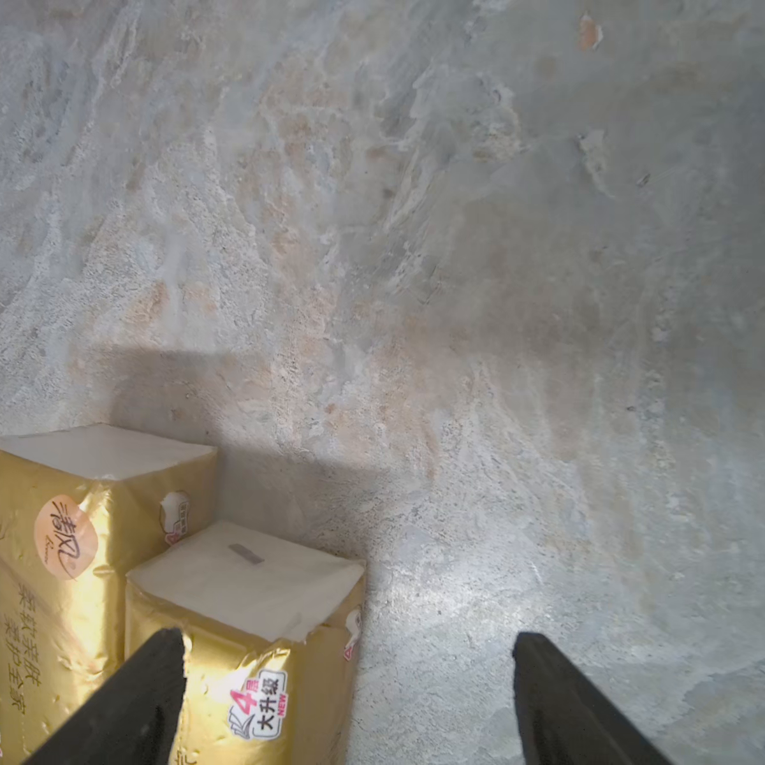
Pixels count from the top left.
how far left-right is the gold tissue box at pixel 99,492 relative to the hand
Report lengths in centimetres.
For the gold tissue box at pixel 99,492: 9.7cm left.
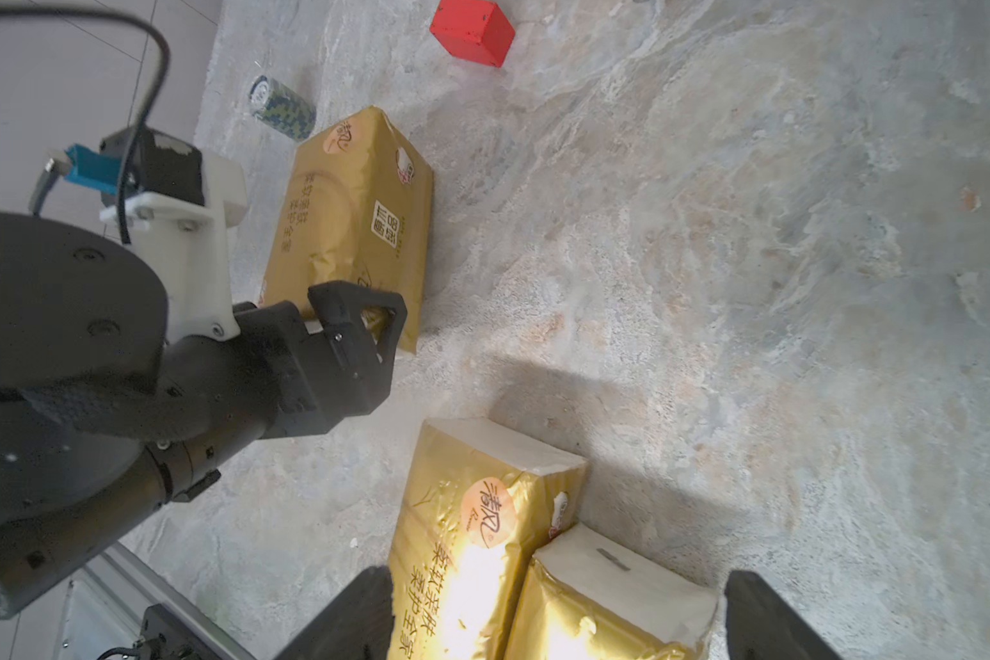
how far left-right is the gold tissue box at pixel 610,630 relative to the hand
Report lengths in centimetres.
For the gold tissue box at pixel 610,630: 2.2cm right.
